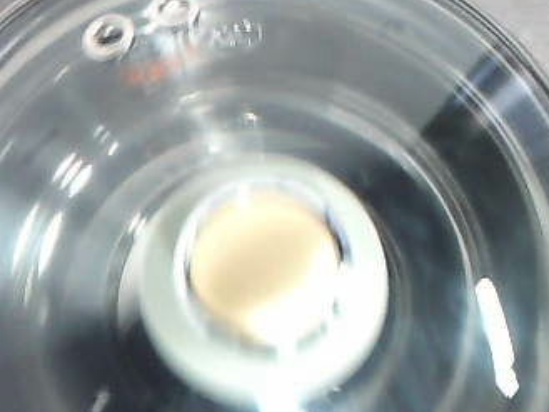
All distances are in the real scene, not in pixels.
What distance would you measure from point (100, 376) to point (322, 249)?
0.569 ft

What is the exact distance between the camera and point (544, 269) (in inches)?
10.37

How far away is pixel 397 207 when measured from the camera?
343 mm

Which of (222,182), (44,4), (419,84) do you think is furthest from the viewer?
(419,84)

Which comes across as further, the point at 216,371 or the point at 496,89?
the point at 496,89

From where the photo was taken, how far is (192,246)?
0.195 m

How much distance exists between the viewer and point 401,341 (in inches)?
13.71

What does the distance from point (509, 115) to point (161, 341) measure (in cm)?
14.6

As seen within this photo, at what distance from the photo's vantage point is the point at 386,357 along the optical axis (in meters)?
0.348

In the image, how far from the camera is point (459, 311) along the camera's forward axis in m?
0.336

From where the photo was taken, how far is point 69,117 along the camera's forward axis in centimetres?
26.9

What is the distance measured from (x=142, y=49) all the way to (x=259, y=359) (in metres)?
0.111

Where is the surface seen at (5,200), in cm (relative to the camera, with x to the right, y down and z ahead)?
(-9.1, -0.1, 26.9)

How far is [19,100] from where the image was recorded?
0.261 metres

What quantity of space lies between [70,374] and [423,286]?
0.158 meters

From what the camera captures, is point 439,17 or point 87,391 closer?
point 439,17

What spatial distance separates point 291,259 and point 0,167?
122 millimetres

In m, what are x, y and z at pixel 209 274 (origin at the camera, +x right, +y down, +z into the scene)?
(-0.016, 0.017, 0.193)

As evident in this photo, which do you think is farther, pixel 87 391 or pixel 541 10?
pixel 541 10

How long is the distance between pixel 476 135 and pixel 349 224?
9.2 cm

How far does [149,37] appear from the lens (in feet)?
0.831

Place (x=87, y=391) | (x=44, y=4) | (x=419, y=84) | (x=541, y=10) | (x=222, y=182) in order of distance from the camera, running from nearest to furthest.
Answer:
(x=222, y=182), (x=44, y=4), (x=419, y=84), (x=87, y=391), (x=541, y=10)

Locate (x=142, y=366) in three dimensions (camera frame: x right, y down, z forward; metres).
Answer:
(-0.058, 0.071, 0.338)
